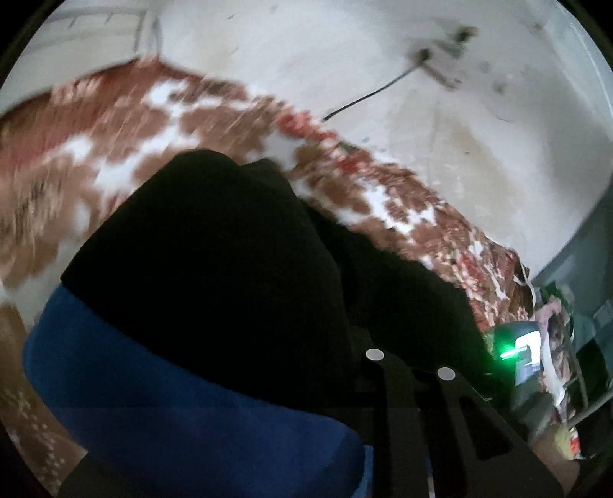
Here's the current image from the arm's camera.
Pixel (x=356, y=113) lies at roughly 60.9 centimeters from the camera.
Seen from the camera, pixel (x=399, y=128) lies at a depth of 61.8 centimeters.
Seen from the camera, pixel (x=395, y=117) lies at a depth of 59.6 centimeters.
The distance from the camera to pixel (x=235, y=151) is 37.7 centimeters.
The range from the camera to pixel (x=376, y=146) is 66.7 centimeters.
